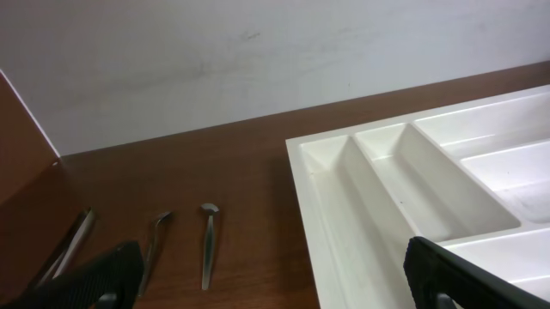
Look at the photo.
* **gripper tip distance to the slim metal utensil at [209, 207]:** 0.31 m.
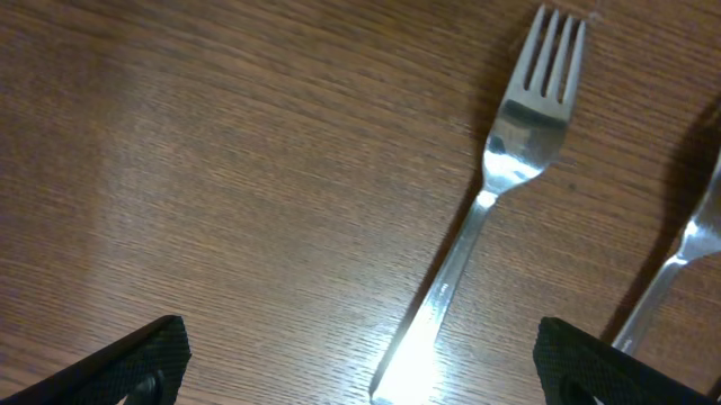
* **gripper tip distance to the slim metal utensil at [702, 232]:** 0.15 m.
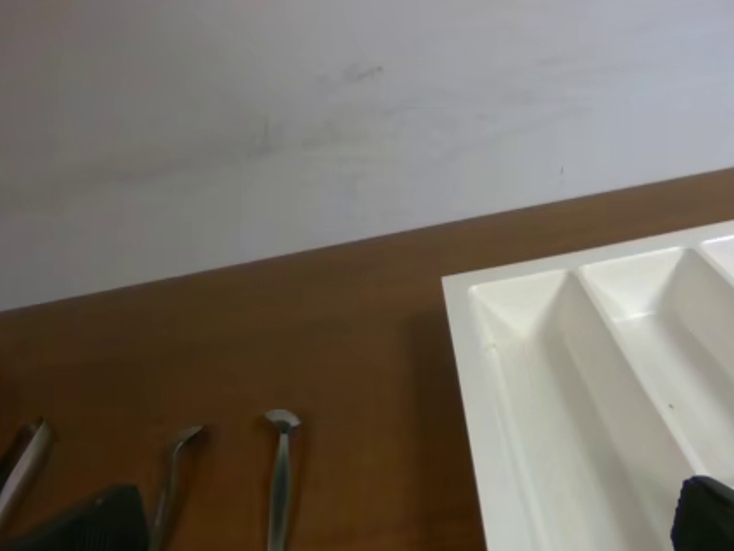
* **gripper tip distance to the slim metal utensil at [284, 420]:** 0.31 m.
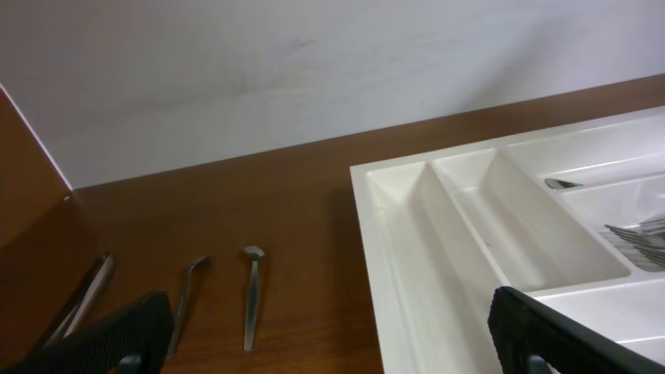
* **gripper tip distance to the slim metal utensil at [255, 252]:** 0.31 m.
